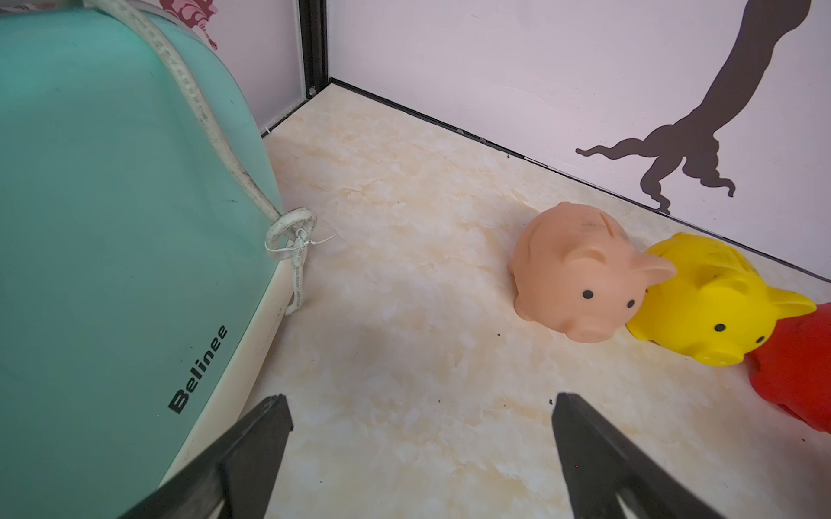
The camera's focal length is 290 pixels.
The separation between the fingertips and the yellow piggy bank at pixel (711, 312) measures 0.29 m.
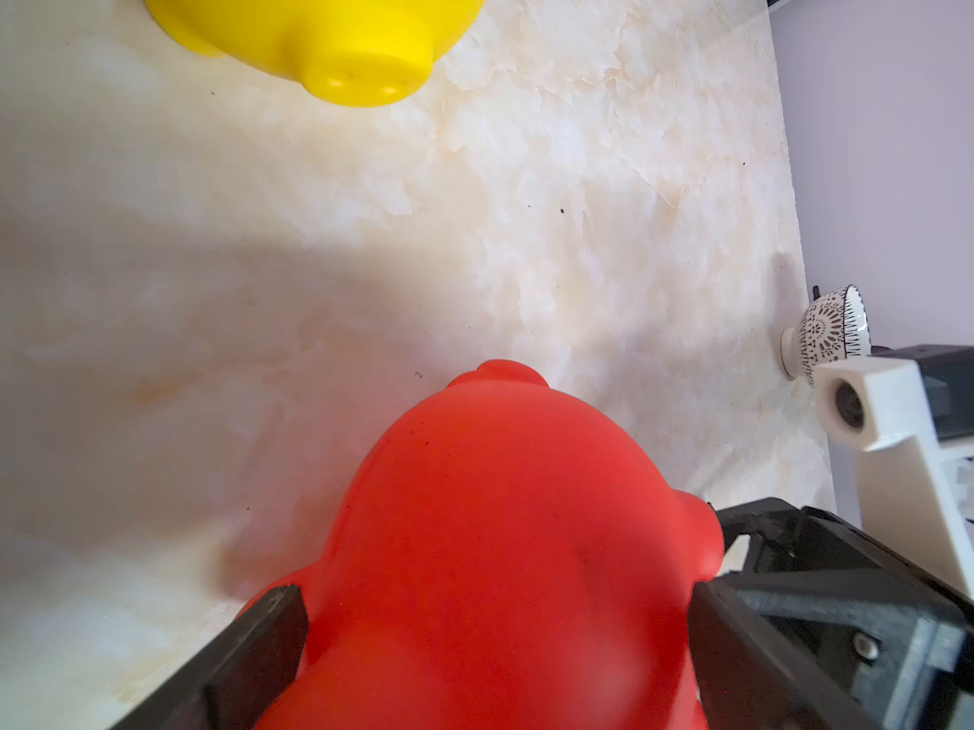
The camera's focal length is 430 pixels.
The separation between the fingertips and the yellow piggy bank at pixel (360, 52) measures 0.13 m.
